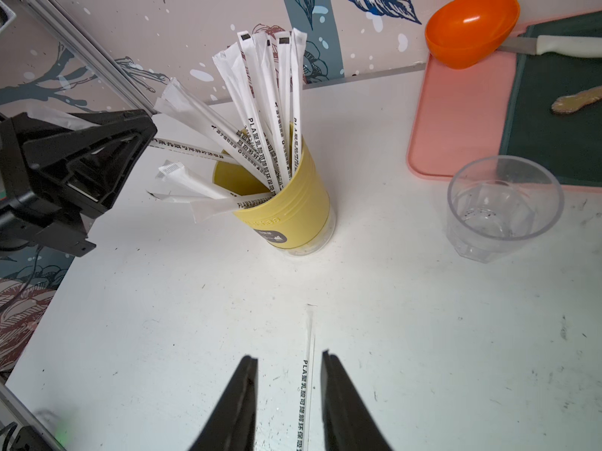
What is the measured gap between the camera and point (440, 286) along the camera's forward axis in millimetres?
310

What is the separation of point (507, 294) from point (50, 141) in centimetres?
42.5

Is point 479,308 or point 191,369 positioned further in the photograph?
point 191,369

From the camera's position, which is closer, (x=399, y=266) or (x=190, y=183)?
(x=190, y=183)

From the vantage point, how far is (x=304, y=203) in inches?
11.10

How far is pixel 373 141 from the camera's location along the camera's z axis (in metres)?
0.427

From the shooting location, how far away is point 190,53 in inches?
23.39

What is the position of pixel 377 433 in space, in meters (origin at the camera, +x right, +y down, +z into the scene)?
(0.018, 0.047, 0.063)

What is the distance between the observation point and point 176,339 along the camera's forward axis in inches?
15.85

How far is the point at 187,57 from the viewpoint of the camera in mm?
606

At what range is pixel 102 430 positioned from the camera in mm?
383

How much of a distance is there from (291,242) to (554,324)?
0.277 metres

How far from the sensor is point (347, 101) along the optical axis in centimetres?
48.2

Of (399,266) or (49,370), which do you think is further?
(49,370)

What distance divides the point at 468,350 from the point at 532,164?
182 millimetres

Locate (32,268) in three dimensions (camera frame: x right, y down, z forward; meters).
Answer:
(-0.655, 0.099, 0.578)

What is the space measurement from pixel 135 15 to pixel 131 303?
1.935ft
